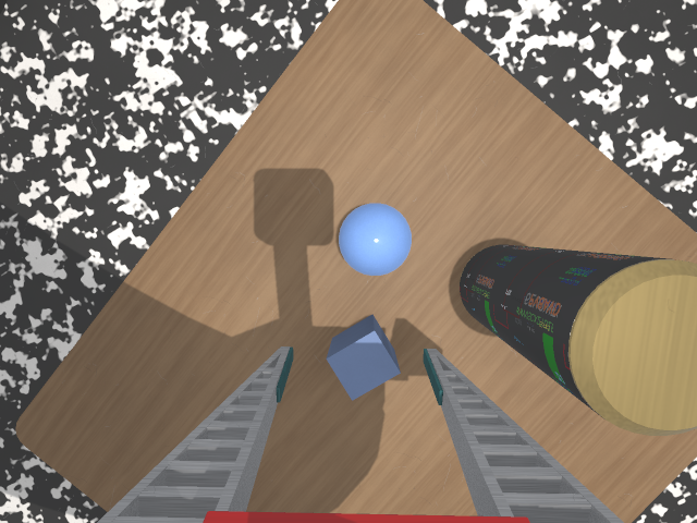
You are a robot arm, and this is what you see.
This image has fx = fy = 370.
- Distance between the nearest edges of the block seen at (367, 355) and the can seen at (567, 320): 5.3 cm
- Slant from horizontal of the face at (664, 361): 0 deg
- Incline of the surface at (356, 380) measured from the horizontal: 0 deg
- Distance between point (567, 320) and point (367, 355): 11.2 cm
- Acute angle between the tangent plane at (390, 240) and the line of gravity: 68 deg
